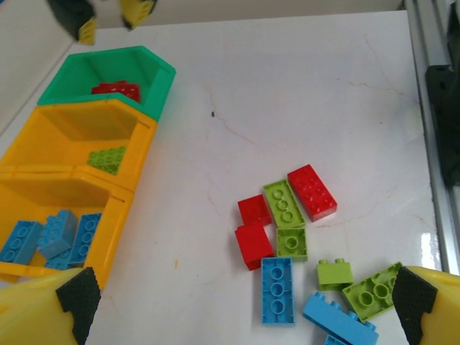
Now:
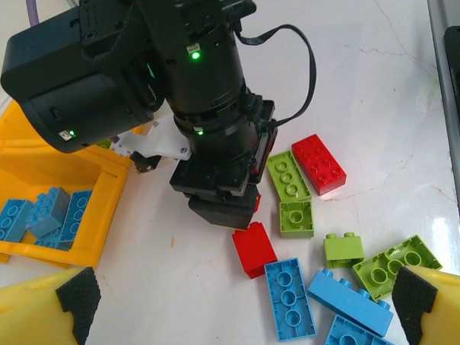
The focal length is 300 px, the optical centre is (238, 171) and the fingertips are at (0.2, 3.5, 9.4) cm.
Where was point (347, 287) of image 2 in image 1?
[337, 309]
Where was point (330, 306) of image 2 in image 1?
[322, 327]
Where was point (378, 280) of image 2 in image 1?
[365, 303]
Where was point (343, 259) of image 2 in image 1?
[334, 283]
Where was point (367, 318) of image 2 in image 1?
[355, 338]
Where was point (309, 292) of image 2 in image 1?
[303, 313]
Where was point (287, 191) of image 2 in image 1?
[283, 218]
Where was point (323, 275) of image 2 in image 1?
[316, 298]
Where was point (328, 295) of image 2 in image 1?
[321, 317]
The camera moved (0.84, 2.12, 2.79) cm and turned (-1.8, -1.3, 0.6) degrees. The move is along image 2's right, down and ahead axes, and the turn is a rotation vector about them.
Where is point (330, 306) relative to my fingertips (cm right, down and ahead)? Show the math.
Match in image 1: (322, 327)
Lens distortion: small
With the camera's turn undone = (322, 327) rotated by (1.8, 1.3, -0.6) degrees = (330, 315)
Shift in y = 315 - 306 = 9 px, too small to triangulate
Depth ≈ 24.6 cm
Right of the camera = (x - centre x) · depth / focal length = (330 - 238) · 24.6 / 300 = 7.5 cm
Down from the camera = (y - centre y) · depth / focal length = (306 - 171) · 24.6 / 300 = 11.1 cm
From the fingertips = (right, down, depth) - fingertips = (7.5, 11.1, 24.6) - (0.2, 3.5, 9.4) = (7.3, 7.6, 15.2) cm
Between the fingers? no
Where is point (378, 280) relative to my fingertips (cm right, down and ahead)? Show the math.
Match in image 1: (365, 303)
Lens distortion: small
With the camera's turn undone = (365, 303) rotated by (1.8, 1.3, -0.6) degrees = (373, 292)
Shift in y = 292 - 280 = 12 px
Pixels from centre = 292 - 171 = 121 px
Depth = (focal length · move down - pixels from centre · move ahead) / shift = (300 · 2.12 - 121 · 2.79) / 12 = (636 - 337.59) / 12 = 298.41 / 12 = 24.9 cm
Right of the camera ≈ 11.7 cm
Down from the camera ≈ 9.2 cm
From the fingertips = (right, down, depth) - fingertips = (11.7, 9.2, 24.9) - (0.2, 3.5, 9.4) = (11.5, 5.7, 15.5) cm
Between the fingers? no
